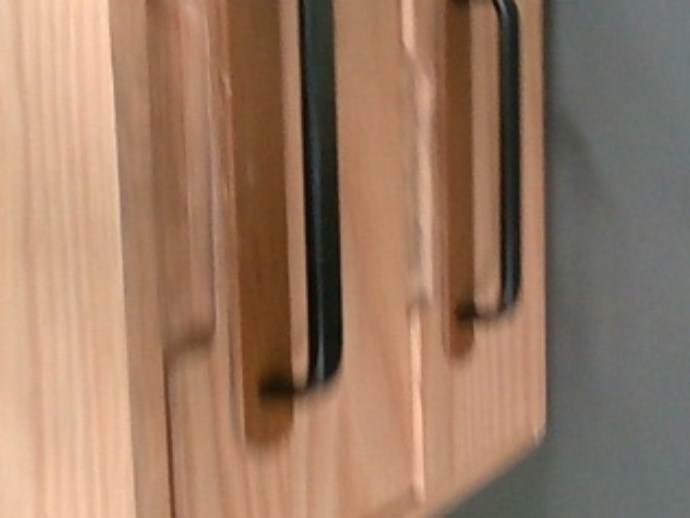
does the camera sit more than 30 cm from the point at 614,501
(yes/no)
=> yes
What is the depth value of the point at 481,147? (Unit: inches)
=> Close to 16.0 in.
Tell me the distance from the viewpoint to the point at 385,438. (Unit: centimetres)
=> Around 36.0 cm.
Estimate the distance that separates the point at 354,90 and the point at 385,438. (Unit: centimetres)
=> roughly 14.6 cm
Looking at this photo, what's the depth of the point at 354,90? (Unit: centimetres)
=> Roughly 32.8 cm.
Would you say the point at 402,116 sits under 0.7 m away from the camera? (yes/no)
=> yes
